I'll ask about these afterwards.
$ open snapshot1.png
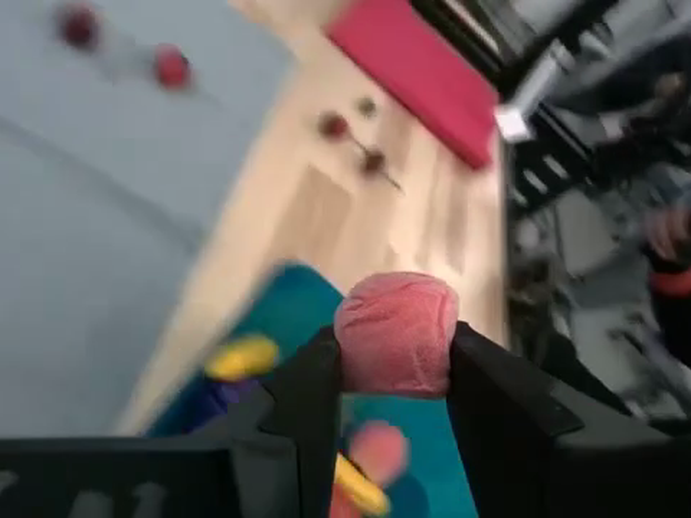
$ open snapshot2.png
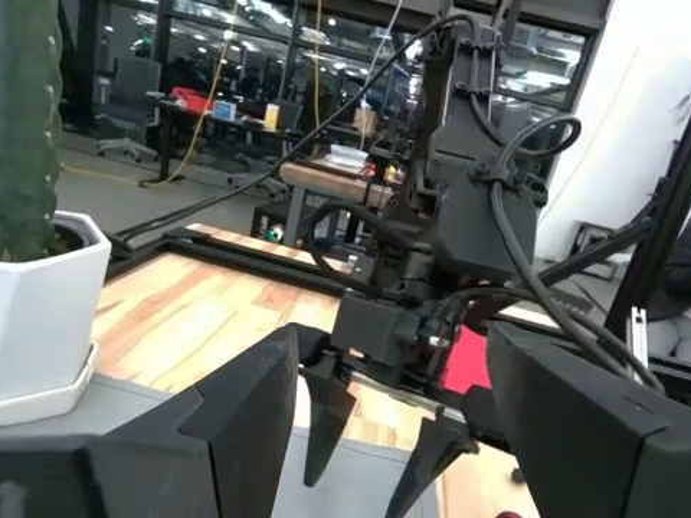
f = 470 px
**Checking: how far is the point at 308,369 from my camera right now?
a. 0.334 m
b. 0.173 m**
a

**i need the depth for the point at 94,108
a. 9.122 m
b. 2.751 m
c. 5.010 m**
c

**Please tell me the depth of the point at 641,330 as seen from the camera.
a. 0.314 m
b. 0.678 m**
b

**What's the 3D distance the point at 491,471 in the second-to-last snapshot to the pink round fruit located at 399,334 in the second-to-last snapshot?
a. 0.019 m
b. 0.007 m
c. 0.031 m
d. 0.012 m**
c

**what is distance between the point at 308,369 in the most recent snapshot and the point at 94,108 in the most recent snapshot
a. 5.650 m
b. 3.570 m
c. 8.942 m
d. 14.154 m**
a

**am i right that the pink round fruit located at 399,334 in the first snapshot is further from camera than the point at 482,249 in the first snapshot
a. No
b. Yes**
a

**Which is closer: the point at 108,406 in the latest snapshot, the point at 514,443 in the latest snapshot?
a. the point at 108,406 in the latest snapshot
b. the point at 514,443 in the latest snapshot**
b

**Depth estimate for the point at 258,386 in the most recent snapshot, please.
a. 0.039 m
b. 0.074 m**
b

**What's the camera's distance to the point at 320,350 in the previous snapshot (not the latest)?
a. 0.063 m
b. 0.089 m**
b

